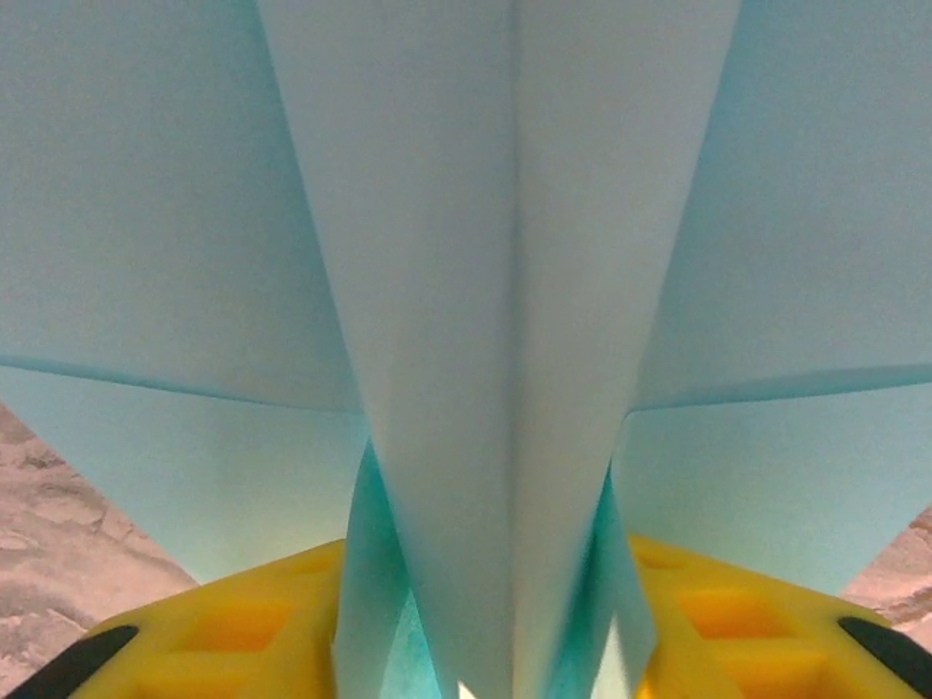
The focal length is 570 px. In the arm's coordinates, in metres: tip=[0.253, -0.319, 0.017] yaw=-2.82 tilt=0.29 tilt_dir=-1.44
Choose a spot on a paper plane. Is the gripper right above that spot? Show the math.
Paper plane: at (495, 293)
Spot straight below the gripper: (481, 565)
Error right in the image ≈ 0.001 m
Error up in the image ≈ 0.045 m
Image right, in the arm's axes = (cos(yaw), sin(yaw)) = (cos(-2.82), sin(-2.82)) = (-0.949, -0.316)
Image up, in the arm's axes = (-sin(yaw), cos(yaw)) = (0.316, -0.949)
Move = error right × image right + error up × image up = 0.001 × (-0.949, -0.316) + 0.045 × (0.316, -0.949) = (0.013, -0.043) m
New position = tip + move = (0.253, -0.319) + (0.013, -0.043) = (0.266, -0.362) m
Distance to move = √(0.013² + (-0.043)²) = 0.045 m
Lined up (within 0.02 m)? 0.045 ≥ 0.02, so no
